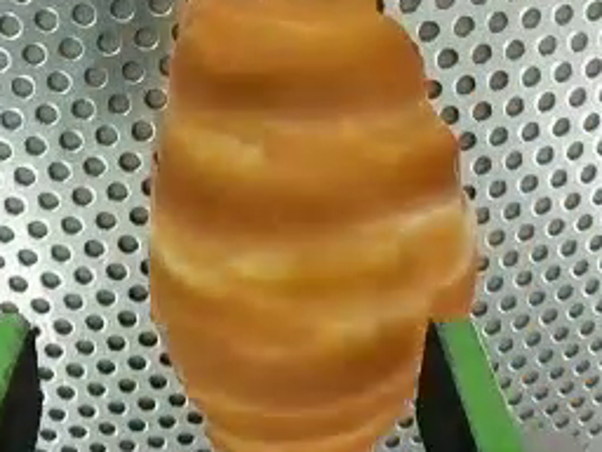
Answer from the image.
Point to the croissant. (297, 215)
